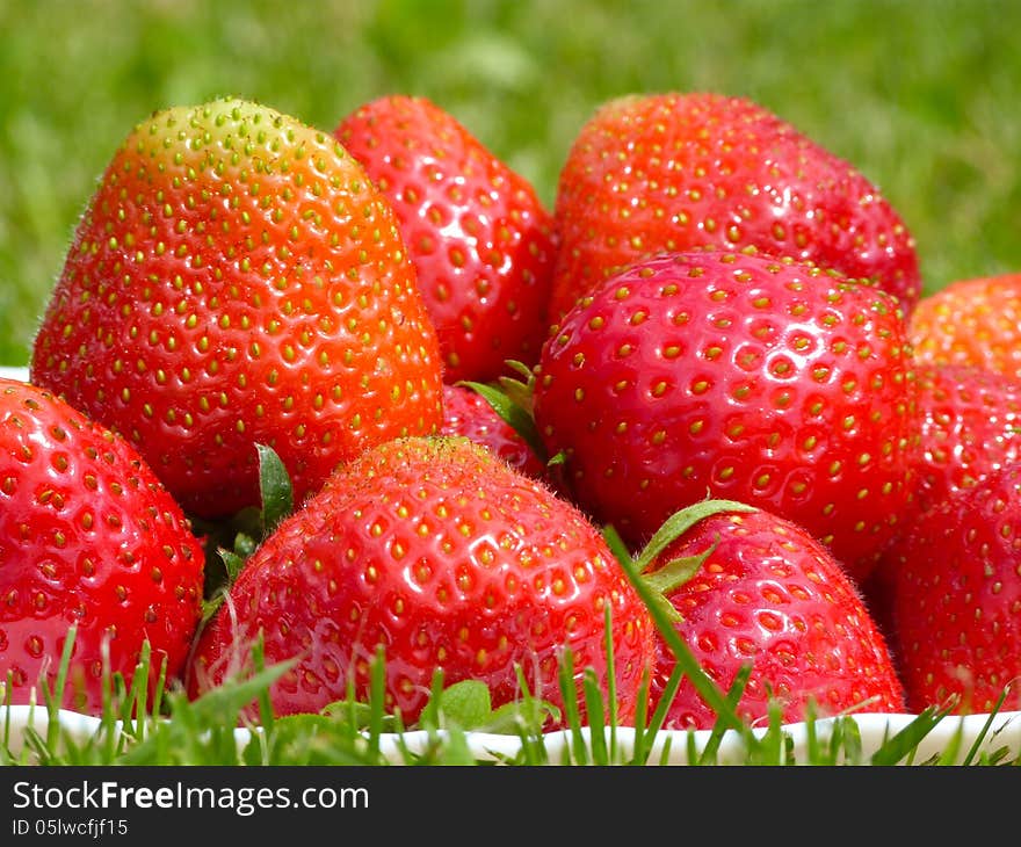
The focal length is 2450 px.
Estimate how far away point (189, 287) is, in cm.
26.7
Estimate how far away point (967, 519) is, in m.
0.28
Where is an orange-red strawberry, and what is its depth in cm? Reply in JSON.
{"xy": [431, 587], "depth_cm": 23.6}
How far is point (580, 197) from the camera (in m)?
0.31
